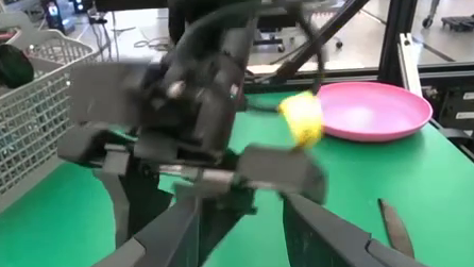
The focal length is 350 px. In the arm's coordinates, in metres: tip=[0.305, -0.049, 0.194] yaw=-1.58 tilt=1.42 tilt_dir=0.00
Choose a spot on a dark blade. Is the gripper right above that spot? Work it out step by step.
Dark blade: at (398, 235)
Going straight down, the gripper lands: below the picture
Offset right in the picture: about 0.162 m
Offset up in the picture: about 0.174 m
Picture right, in the arm's axes = (cos(yaw), sin(yaw)) = (cos(-1.58), sin(-1.58)) = (-0.009, -1.000)
Picture up, in the arm's axes = (-sin(yaw), cos(yaw)) = (1.000, -0.009)
Move = offset right * picture right + offset up * picture up = 0.162 * (-0.009, -1.000) + 0.174 * (1.000, -0.009) = (0.173, -0.164) m
Goal = tip + move = (0.305, -0.049) + (0.173, -0.164) = (0.478, -0.213) m
Distance to move = sqrt(0.173^2 + (-0.164)^2) = 0.238 m
Lined up (within 0.02 m)? 0.238 >= 0.02, so no
